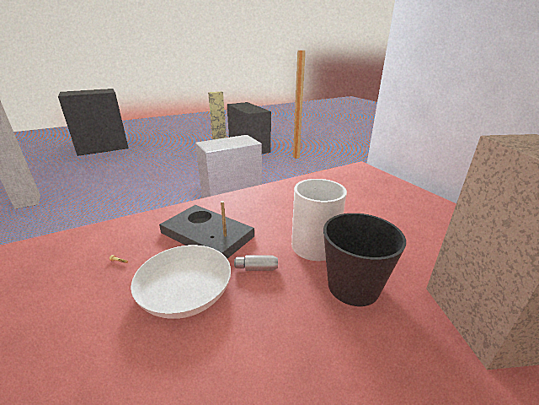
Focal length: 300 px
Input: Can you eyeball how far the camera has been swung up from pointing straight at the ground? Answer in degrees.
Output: 61°
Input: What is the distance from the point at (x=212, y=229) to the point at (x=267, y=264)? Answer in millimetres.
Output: 107 millimetres
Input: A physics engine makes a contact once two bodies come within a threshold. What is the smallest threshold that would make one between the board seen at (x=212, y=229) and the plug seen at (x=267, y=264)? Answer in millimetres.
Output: 18 millimetres
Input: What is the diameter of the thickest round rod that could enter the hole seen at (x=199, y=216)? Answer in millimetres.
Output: 36 millimetres
